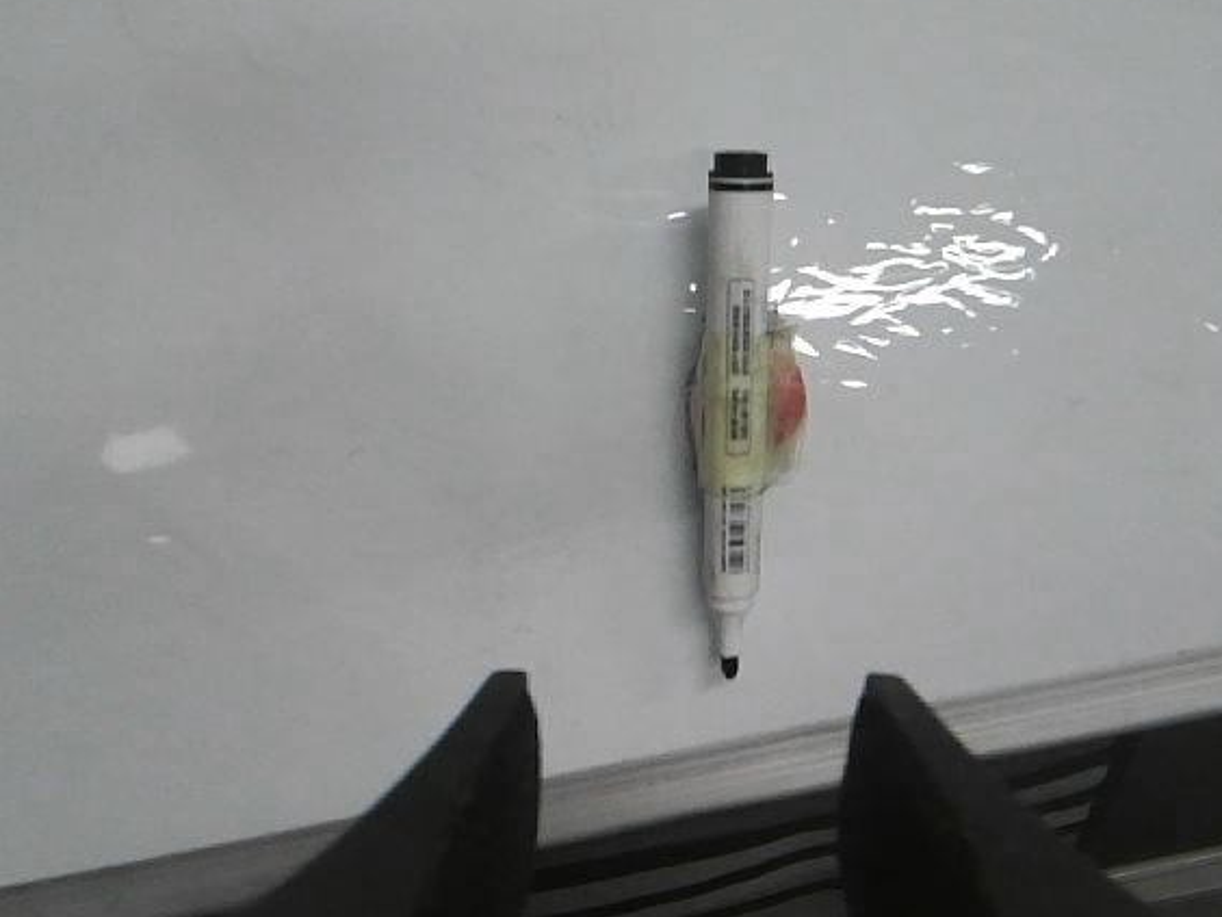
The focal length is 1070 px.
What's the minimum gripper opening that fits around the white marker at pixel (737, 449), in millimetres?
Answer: 16 mm.
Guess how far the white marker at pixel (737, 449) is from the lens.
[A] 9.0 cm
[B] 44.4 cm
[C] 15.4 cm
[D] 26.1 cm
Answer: D
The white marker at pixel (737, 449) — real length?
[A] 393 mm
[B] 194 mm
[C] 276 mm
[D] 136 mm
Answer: D
